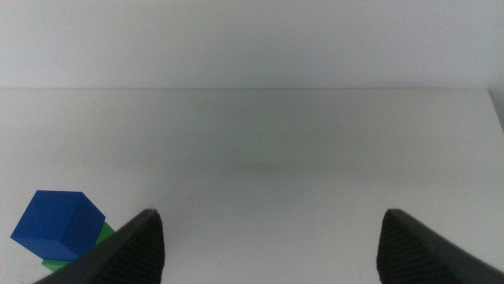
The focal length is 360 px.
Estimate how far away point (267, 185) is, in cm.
49.5
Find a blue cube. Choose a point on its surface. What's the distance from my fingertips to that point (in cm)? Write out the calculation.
Where the fingertips would meet: pixel (268, 240), depth ≈ 11.9 cm
Blue cube: pixel (57, 231), depth ≈ 30.8 cm
Ahead = object depth - fingertip depth = 30.8 - 11.9 = 18.9 cm
Right of the fingertips ≈ -17.1 cm
Down from the fingertips ≈ 4.3 cm
Total distance = √(ahead² + right² + down²) = √(18.9² + (-17.1)² + 4.3²) = 25.8 cm
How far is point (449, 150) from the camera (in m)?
0.493
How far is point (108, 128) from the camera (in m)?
0.613
